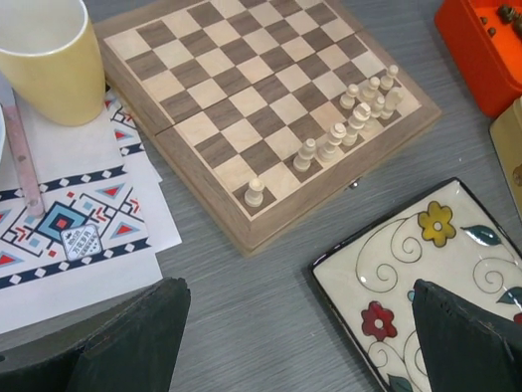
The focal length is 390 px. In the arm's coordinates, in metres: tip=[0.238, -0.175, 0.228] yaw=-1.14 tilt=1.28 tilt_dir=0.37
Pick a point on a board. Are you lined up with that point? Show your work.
Board: pixel (229, 82)
Going straight down, the gripper lands at: (250, 353)
Error right in the image ≈ -0.040 m
Error up in the image ≈ 0.266 m
Image right, in the arm's axes = (cos(yaw), sin(yaw)) = (cos(-1.14), sin(-1.14)) = (0.418, -0.909)
Image up, in the arm's axes = (-sin(yaw), cos(yaw)) = (0.909, 0.418)
Move = error right * image right + error up * image up = -0.040 * (0.418, -0.909) + 0.266 * (0.909, 0.418) = (0.225, 0.148) m
Goal = tip + move = (0.238, -0.175) + (0.225, 0.148) = (0.463, -0.027) m
Distance to move = sqrt(0.225^2 + 0.148^2) = 0.269 m
Lined up (within 0.02 m)? 0.269 >= 0.02, so no
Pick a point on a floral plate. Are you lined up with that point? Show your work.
Floral plate: pixel (440, 239)
Going straight down, the gripper lands at: (250, 353)
Error right in the image ≈ 0.192 m
Error up in the image ≈ 0.119 m
Image right, in the arm's axes = (cos(yaw), sin(yaw)) = (cos(-1.14), sin(-1.14)) = (0.418, -0.909)
Image up, in the arm's axes = (-sin(yaw), cos(yaw)) = (0.909, 0.418)
Move = error right * image right + error up * image up = 0.192 * (0.418, -0.909) + 0.119 * (0.909, 0.418) = (0.188, -0.125) m
Goal = tip + move = (0.238, -0.175) + (0.188, -0.125) = (0.426, -0.300) m
Distance to move = sqrt(0.188^2 + (-0.125)^2) = 0.226 m
Lined up (within 0.02 m)? 0.226 >= 0.02, so no
